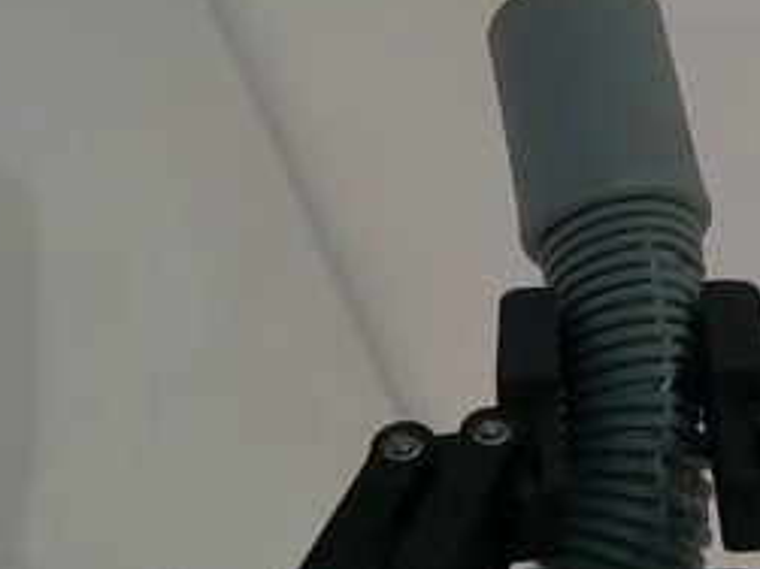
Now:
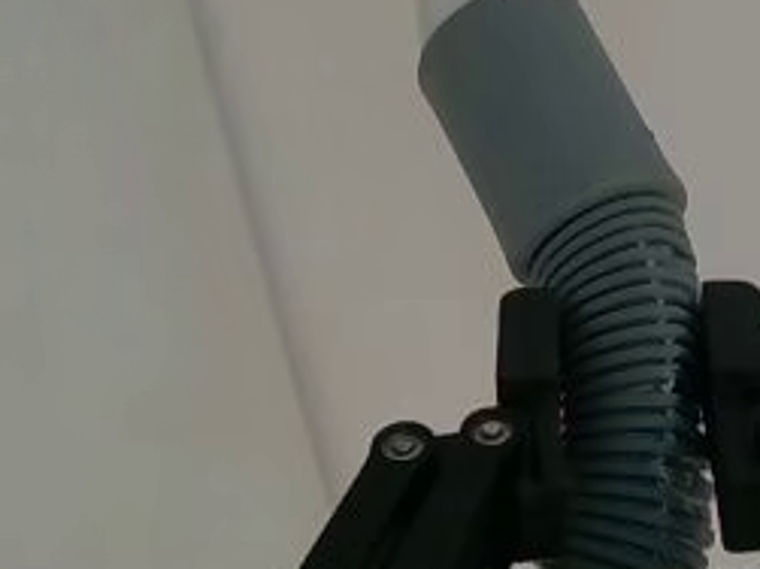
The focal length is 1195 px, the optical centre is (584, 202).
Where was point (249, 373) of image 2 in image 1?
[250, 183]
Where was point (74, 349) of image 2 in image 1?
[51, 169]
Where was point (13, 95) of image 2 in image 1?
out of view
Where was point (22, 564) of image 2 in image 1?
[31, 388]
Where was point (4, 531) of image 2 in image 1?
[5, 356]
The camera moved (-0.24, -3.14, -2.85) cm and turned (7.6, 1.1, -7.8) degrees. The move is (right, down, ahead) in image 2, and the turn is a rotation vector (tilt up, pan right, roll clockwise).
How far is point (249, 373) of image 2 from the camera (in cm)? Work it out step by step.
Match in image 1: (250, 183)
Lens distortion: small
With the camera's turn undone = (250, 183) rotated by (-7.6, -1.1, 7.8) degrees = (219, 295)
Shift in y = 295 − 373 = -78 px
Pixels from centre = 295 − 202 = 93 px
Depth = (focal length × move down − pixels from centre × move ahead) / shift = (1195 × (-3.14) − 93 × (-2.85)) / (-78) = (-3752.3 − (-265.05)) / (-78) = -3487.25 / (-78) = 44.7 cm
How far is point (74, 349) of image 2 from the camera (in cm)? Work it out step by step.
Match in image 1: (51, 169)
Lens distortion: small
With the camera's turn undone = (51, 169) rotated by (-7.6, -1.1, 7.8) degrees = (21, 253)
Shift in y = 253 − 349 = -96 px
Pixels from centre = 253 − 202 = 51 px
Depth = (focal length × move down − pixels from centre × move ahead) / shift = (1195 × (-3.14) − 51 × (-2.85)) / (-96) = (-3752.3 − (-145.35)) / (-96) = -3606.95 / (-96) = 37.6 cm
